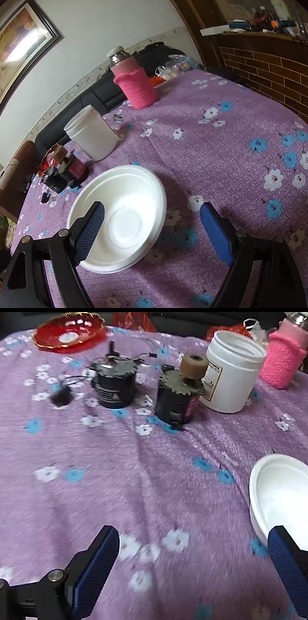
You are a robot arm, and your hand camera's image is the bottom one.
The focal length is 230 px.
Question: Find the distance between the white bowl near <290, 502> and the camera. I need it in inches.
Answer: Close to 9.2 in.

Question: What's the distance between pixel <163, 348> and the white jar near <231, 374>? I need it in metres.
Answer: It's about 0.201 m.

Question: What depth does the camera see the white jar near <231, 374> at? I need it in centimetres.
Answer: 27.0 cm.

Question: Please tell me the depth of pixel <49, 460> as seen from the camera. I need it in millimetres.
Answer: Roughly 244 mm from the viewpoint.

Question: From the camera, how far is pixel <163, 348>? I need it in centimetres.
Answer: Looks like 41.1 cm.

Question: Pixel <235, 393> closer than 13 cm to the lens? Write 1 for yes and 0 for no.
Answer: 0

